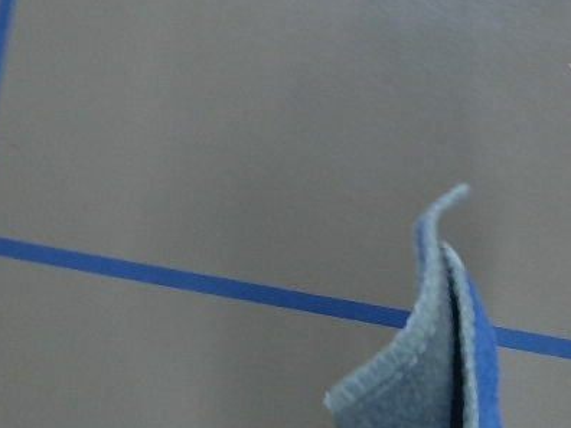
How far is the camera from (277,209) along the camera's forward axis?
36.6 centimetres

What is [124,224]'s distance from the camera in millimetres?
381

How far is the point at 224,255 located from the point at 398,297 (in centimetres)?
9.8

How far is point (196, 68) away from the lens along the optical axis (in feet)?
1.234

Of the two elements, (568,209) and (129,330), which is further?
(129,330)

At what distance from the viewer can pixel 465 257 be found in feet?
1.143

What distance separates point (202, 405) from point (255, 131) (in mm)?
152

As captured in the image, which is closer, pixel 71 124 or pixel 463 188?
pixel 463 188

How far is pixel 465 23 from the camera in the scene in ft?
1.153

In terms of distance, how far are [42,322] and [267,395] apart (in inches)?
5.20

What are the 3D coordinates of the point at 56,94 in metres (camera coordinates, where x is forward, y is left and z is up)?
(0.390, 0.128, 0.068)

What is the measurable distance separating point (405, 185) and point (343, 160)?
0.119 feet

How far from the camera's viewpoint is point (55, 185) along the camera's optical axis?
38.8cm

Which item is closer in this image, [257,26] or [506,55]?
[506,55]

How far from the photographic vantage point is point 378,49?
14.13 inches

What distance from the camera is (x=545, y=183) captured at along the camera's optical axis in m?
0.342

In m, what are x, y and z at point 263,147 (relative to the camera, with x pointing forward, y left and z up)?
(0.368, 0.012, 0.036)

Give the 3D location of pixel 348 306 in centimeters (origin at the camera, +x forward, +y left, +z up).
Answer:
(35.9, -3.4, -5.0)

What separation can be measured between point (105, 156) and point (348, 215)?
0.139 m

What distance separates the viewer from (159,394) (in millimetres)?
375

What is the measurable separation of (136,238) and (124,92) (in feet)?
0.268
